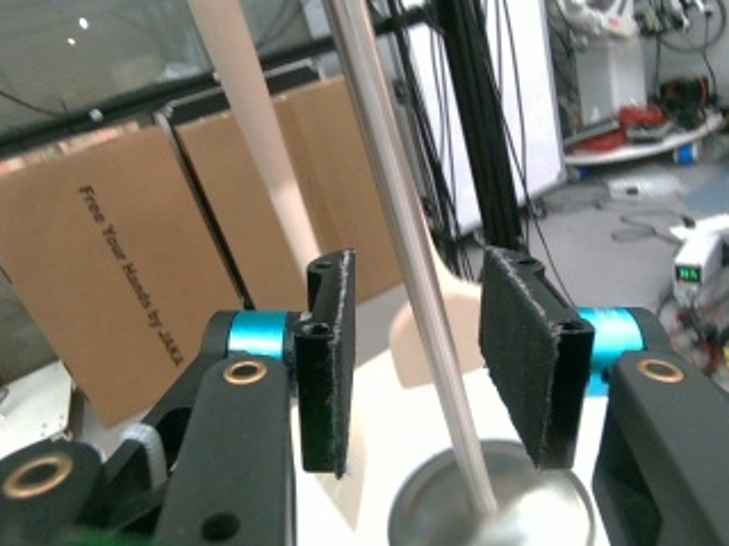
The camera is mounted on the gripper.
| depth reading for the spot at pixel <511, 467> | 1.2ft |
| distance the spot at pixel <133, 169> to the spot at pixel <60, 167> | 0.7ft |
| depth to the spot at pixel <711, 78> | 8.6ft |
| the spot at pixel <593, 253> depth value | 6.3ft |
